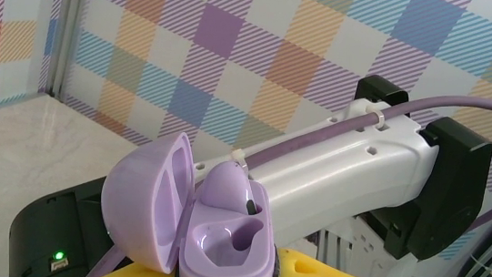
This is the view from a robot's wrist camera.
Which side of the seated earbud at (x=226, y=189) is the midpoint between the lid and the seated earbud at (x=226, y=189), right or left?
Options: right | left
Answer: left
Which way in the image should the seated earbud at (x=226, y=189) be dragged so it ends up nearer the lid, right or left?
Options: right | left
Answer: left
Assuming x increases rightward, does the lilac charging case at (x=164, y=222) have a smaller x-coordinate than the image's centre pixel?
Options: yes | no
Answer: yes
